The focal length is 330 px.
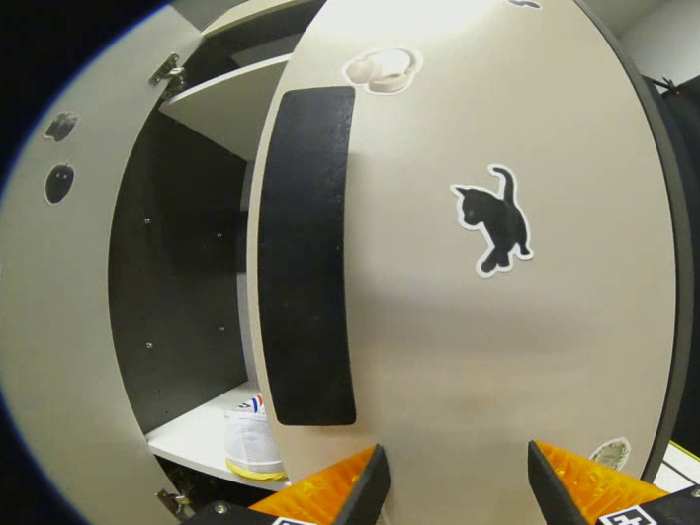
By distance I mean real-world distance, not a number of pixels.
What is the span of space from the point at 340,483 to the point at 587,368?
137 mm

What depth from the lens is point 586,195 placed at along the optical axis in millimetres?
124

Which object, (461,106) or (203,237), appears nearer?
(461,106)

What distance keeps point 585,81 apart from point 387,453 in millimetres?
280

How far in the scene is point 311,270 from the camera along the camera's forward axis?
0.128m

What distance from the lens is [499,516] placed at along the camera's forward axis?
0.377ft

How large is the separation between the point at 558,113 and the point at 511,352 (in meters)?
0.153

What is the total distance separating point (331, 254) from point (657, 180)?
19.4cm

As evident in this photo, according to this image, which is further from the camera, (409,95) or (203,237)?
(203,237)

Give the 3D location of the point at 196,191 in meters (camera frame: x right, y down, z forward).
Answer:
(-0.252, -0.130, 0.447)

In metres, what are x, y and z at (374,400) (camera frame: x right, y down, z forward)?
(0.008, 0.073, 0.136)

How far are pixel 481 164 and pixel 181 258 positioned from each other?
43.2 centimetres

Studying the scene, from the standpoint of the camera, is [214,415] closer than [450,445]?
No

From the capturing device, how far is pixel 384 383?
136mm

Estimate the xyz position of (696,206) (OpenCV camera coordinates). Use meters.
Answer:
(0.778, -0.204, 0.389)

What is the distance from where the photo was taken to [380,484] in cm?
11.5

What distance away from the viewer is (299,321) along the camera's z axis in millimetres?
127

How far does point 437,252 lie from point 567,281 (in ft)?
0.215

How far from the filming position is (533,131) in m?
0.133

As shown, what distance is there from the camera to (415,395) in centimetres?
13.2

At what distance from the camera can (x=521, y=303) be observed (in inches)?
4.99
